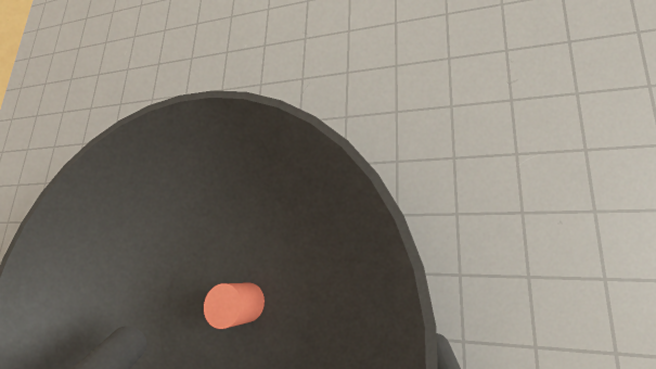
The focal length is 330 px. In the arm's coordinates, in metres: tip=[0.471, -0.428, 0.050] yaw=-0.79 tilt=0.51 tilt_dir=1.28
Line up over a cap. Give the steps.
Cap: at (233, 304)
Spot straight below the gripper: (298, 336)
Gap right in the picture ≈ -0.020 m
Gap up in the picture ≈ 0.013 m
Picture right, in the arm's axes = (cos(yaw), sin(yaw)) = (cos(-0.79), sin(-0.79)) = (0.704, -0.710)
Picture up, in the arm's axes = (-sin(yaw), cos(yaw)) = (0.710, 0.704)
Move = gap right · picture right + gap up · picture up = -0.020 · (0.704, -0.710) + 0.013 · (0.710, 0.704) = (-0.005, 0.023) m
New position = tip + move = (0.471, -0.428) + (-0.005, 0.023) = (0.466, -0.405) m
Length of the move = √((-0.005)² + 0.023²) = 0.024 m
Lined up before moving (within 0.02 m)? 0.024 ≥ 0.02, so no
